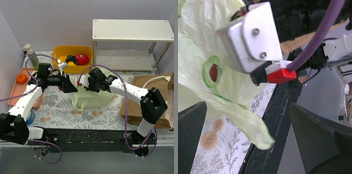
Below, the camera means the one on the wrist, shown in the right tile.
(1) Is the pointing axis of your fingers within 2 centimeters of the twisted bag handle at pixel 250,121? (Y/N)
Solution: N
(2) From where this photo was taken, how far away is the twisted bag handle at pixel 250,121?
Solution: 18.4 centimeters
